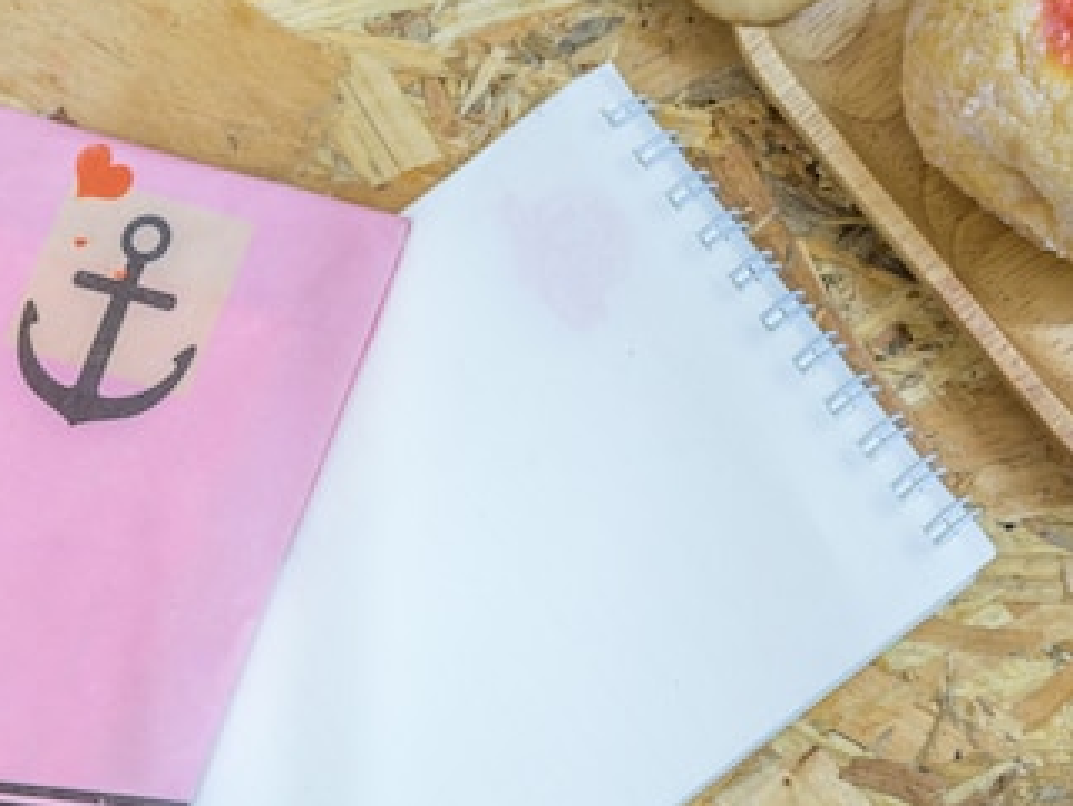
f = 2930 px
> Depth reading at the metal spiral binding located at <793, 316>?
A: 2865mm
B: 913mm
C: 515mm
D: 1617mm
C
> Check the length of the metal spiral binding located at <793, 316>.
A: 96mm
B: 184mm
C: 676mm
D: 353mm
A
